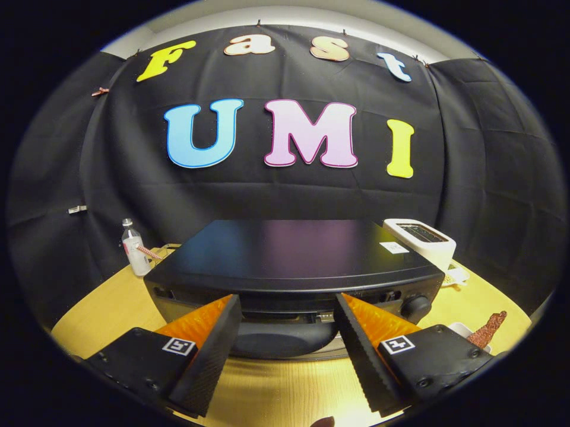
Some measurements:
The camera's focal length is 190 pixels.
how far away is the oven located at <286, 255> from the spot at pixel <442, 241>
Use inches.
~13.5 in

how far away is the spot at pixel <220, 354> from the spot at pixel <189, 194>
Use inches.
~28.5 in

how far away is the spot at pixel <336, 187> from the spot at pixel <300, 251>
Use inches.
~22.2 in

how far away is the spot at pixel <258, 232> from the spot at pixel <409, 197>
Use inches.
~31.2 in

camera to the spot at pixel <300, 251> distance pls
Use inches.
~8.8 in

